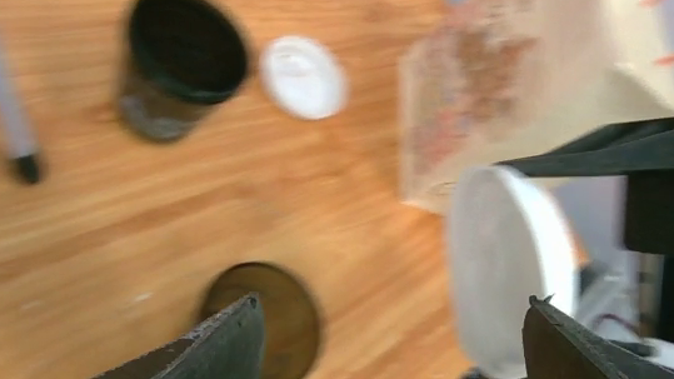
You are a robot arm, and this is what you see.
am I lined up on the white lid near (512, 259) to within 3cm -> No.
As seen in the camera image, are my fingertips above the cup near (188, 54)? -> No.
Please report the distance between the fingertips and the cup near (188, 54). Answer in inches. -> 14.7in.
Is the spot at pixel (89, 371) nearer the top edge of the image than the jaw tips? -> No.
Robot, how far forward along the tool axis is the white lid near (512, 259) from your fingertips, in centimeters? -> 3.9cm.
